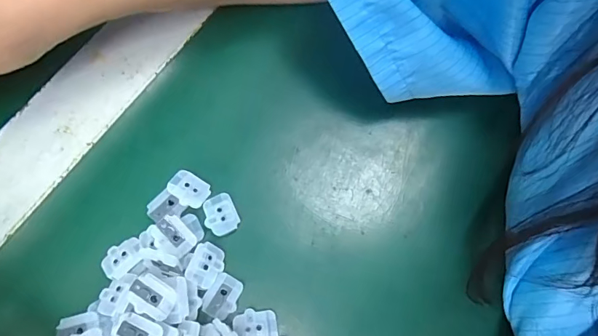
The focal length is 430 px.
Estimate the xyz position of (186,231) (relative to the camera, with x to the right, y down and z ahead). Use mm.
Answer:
(-57, 33, 217)

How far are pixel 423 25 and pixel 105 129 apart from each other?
18.3 centimetres

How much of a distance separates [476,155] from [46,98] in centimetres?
25.2

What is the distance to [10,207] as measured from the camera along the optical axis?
0.751ft

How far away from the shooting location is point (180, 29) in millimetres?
265

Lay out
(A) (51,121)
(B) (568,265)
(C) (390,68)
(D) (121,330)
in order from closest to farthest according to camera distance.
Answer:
(B) (568,265) → (D) (121,330) → (C) (390,68) → (A) (51,121)

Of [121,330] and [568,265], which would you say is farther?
[121,330]

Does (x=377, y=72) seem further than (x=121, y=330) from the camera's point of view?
Yes

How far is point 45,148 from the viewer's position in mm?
240

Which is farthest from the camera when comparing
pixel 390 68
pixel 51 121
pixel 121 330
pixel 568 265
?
pixel 51 121

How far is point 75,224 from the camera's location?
23.3 cm

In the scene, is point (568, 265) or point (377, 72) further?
point (377, 72)

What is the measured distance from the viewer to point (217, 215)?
0.23 meters

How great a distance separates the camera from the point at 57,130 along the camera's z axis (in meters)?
0.24

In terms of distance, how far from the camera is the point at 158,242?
214mm

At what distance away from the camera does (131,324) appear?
0.19 m

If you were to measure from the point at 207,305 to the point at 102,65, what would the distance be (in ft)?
0.51

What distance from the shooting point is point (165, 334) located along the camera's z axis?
7.77 inches

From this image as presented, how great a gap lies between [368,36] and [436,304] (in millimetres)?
143

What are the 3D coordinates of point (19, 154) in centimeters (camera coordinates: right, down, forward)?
(-15.7, -0.8, 23.9)

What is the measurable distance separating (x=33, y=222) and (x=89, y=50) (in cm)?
10.6

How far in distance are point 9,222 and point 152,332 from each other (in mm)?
106

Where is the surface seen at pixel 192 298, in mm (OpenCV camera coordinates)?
(-53, 65, 211)
